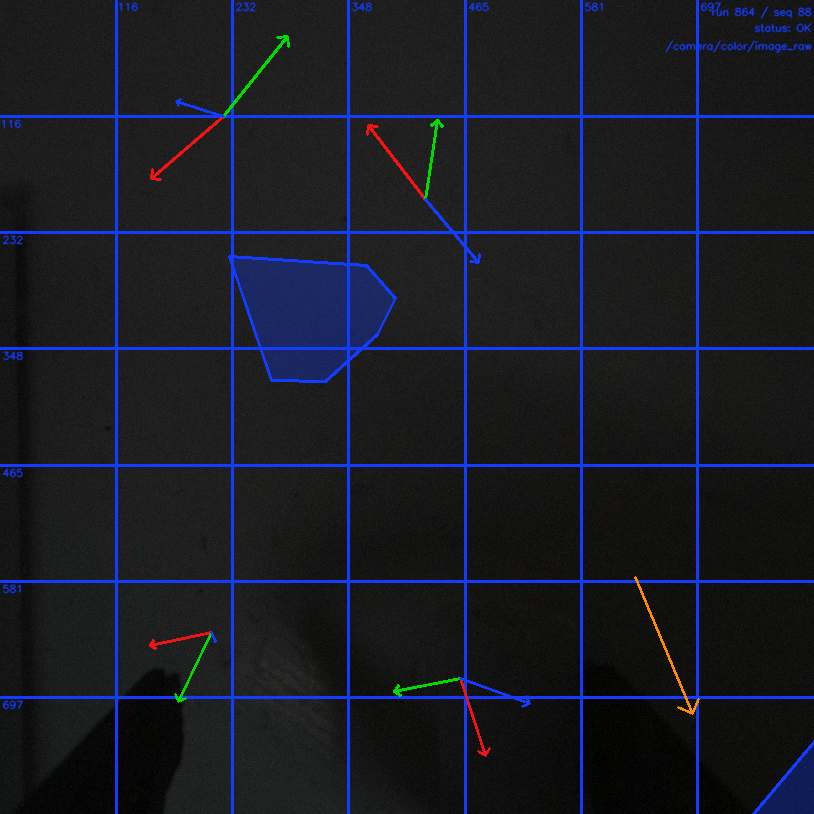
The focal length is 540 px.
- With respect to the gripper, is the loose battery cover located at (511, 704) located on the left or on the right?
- It's right for the loose battery cover located at (511, 704).
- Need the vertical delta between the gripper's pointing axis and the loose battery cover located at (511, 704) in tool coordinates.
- 3 mm down.
